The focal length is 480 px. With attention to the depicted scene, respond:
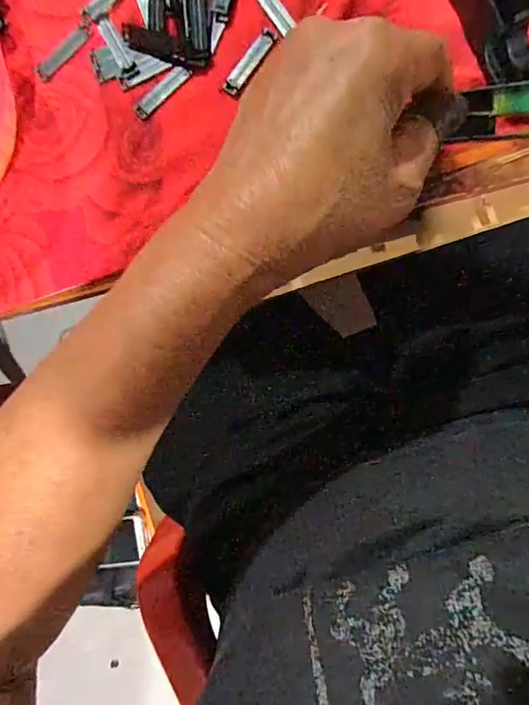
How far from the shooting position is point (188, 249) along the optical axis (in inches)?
6.59

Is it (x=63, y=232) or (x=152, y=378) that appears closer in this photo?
(x=152, y=378)

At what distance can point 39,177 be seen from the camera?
12.26 inches

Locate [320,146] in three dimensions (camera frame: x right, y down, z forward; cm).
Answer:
(1.9, -7.0, 16.2)

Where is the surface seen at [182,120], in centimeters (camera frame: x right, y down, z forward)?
(-5.3, -15.0, 30.8)

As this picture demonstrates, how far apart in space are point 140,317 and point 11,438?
66 mm

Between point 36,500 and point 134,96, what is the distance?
0.26 metres

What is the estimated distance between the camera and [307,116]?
0.16 meters

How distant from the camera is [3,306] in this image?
317 millimetres

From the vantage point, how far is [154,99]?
12.12 inches

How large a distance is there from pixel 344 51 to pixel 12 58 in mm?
259

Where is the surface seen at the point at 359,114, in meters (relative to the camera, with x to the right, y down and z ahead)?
(0.032, -0.081, 0.161)

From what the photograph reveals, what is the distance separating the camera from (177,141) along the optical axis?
1.015 feet

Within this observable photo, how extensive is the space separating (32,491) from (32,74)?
28.1 cm

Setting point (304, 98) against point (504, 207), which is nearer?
point (304, 98)

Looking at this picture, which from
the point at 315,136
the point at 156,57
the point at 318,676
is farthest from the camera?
the point at 156,57

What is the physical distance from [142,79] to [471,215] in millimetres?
233

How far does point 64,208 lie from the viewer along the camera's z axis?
31.2 cm

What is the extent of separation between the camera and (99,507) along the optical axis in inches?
7.35

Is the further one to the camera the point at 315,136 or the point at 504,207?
the point at 504,207

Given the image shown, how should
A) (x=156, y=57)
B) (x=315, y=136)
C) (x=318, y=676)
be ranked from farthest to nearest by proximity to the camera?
(x=156, y=57) > (x=318, y=676) > (x=315, y=136)

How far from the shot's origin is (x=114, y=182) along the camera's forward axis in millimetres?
311
